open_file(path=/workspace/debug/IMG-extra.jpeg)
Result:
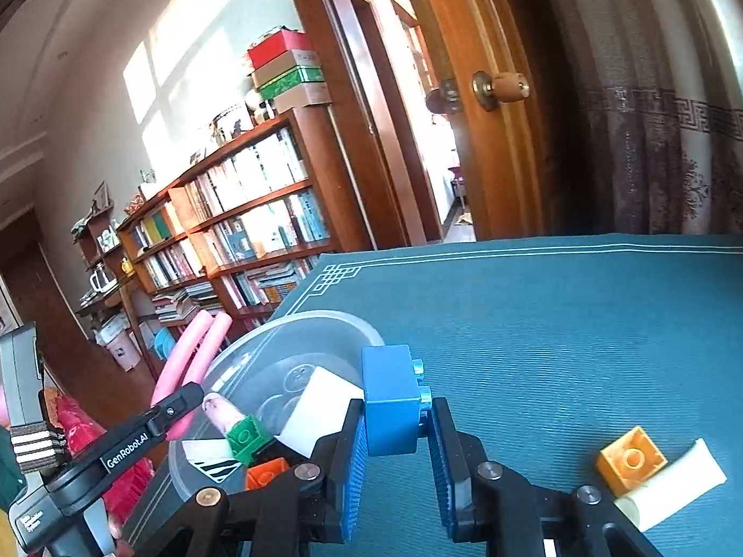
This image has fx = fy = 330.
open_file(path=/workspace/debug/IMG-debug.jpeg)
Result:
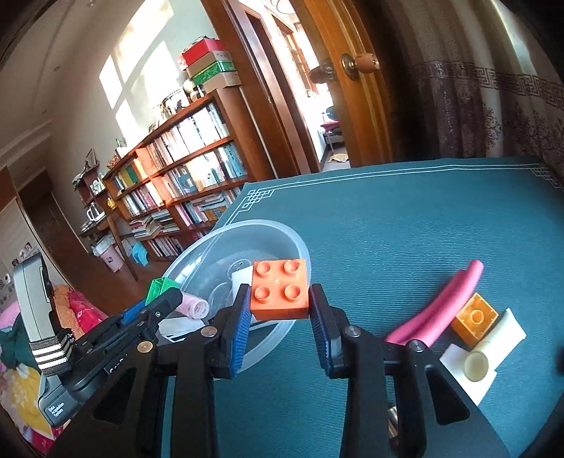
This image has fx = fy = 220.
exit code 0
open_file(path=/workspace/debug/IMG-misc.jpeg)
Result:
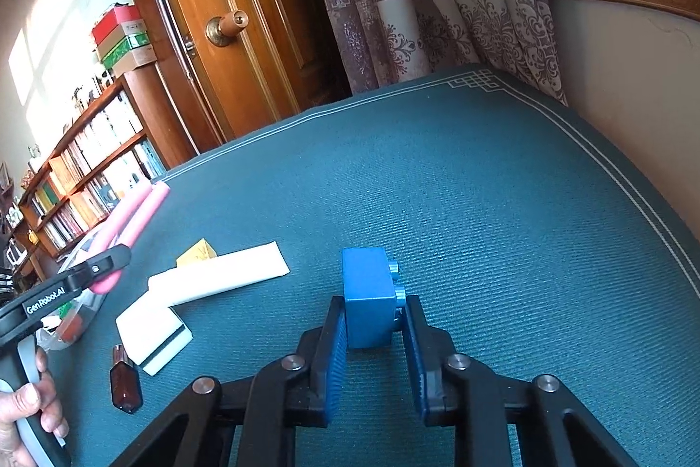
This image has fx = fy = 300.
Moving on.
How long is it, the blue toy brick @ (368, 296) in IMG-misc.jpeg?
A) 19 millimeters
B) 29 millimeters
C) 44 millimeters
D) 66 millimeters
C
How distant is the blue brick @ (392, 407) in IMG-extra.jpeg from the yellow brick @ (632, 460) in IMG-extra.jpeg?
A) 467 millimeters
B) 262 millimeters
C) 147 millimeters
C
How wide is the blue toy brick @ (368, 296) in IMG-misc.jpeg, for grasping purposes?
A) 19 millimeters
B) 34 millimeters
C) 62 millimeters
A
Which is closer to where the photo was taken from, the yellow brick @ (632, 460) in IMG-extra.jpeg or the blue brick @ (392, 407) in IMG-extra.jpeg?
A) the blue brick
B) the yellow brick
A
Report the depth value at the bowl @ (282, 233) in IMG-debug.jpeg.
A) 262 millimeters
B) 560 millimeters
A
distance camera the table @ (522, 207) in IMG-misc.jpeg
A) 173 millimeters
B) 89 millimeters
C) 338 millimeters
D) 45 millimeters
A
